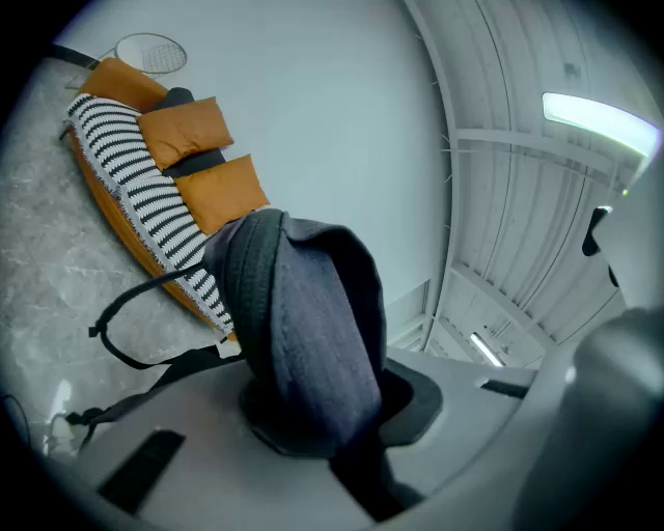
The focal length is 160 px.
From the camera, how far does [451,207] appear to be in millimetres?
1838

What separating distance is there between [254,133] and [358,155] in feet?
2.779

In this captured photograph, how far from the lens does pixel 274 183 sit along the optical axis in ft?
3.628

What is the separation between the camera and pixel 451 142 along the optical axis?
3.878 feet

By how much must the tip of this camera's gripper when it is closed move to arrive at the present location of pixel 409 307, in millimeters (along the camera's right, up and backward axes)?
(1679, -911, -3125)

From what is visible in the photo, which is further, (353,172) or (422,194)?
(422,194)

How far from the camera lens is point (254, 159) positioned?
0.960 metres

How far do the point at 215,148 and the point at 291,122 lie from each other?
0.569 metres

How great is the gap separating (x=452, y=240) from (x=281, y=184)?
2312mm

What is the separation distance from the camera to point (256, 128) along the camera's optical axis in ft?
2.765

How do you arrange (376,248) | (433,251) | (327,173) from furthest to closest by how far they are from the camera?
(433,251) → (376,248) → (327,173)

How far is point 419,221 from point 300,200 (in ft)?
4.788

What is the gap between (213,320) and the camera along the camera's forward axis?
2.345 ft

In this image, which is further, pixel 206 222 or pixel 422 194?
pixel 422 194

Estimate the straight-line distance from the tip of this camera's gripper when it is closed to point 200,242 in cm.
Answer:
98.8

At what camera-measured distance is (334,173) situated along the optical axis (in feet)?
4.000

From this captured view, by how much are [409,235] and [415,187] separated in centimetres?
60.6

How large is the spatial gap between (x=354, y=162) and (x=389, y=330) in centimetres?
359.8

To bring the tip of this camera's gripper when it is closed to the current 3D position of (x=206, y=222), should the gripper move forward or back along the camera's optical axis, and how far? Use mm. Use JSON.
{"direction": "forward", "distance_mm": 658}

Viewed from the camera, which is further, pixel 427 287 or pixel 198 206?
pixel 427 287

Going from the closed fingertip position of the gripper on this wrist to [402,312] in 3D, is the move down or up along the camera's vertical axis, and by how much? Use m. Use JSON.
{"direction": "down", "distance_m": 1.024}

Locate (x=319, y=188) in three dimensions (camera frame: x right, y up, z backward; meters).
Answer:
(-0.124, 0.648, -1.248)

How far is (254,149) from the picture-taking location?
92.5 cm

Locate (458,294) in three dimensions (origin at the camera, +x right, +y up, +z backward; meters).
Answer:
(2.387, -0.570, -2.522)

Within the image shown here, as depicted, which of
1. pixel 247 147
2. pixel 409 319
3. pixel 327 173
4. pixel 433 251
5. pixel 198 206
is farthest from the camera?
pixel 409 319

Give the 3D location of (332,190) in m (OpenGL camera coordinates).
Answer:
(-0.010, 0.649, -1.291)

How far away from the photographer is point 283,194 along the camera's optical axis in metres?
1.179
